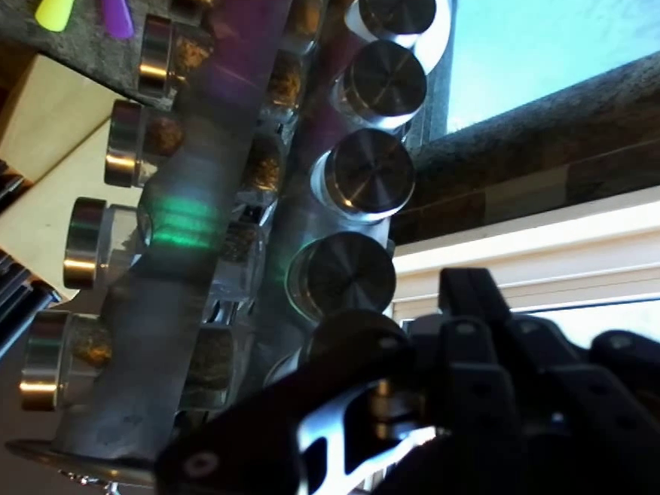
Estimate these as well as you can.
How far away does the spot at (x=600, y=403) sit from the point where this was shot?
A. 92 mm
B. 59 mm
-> A.
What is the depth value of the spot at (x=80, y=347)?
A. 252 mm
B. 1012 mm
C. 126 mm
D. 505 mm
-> A.
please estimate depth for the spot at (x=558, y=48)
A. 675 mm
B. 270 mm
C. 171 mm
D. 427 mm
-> D.
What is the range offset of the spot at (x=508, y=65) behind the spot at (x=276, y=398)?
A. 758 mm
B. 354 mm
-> B.
